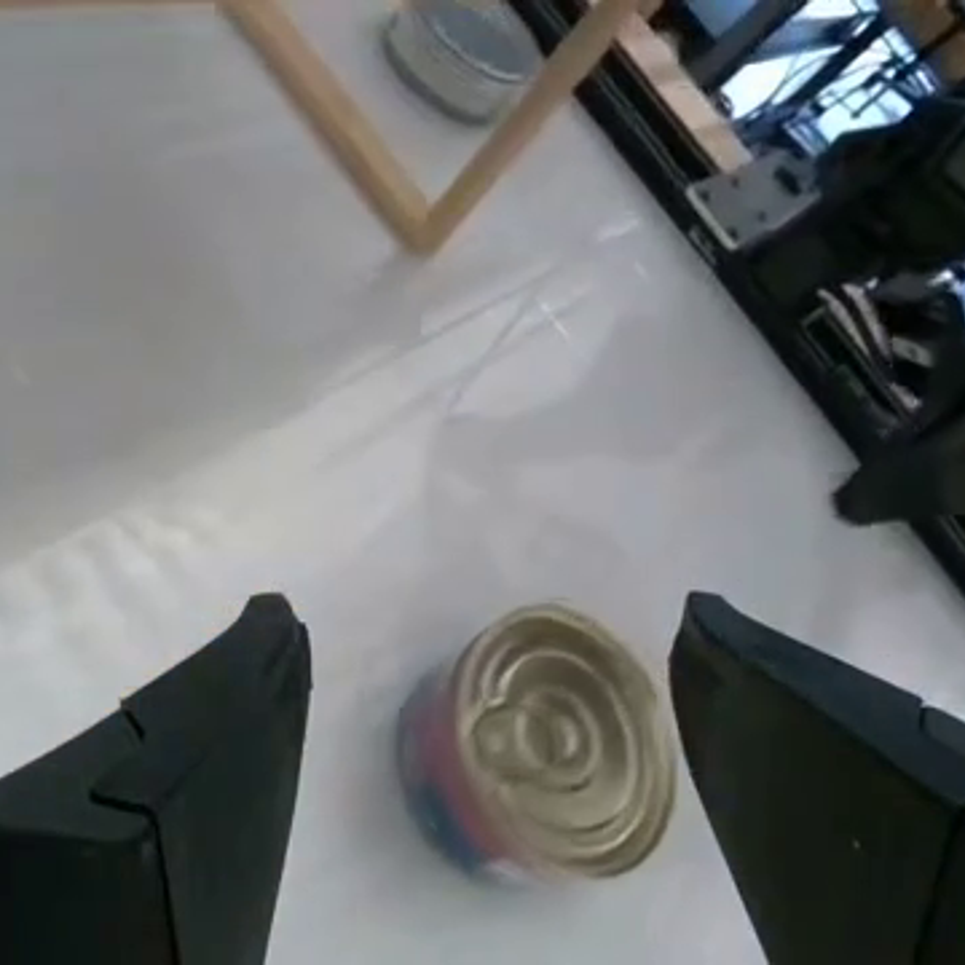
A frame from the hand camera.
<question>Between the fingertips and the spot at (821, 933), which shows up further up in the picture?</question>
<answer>the fingertips</answer>
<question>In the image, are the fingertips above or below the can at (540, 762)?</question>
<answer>above</answer>
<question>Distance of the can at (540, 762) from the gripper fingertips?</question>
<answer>6.7 inches</answer>
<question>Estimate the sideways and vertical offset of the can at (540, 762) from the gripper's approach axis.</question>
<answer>right by 1.2 inches; down by 4.4 inches</answer>
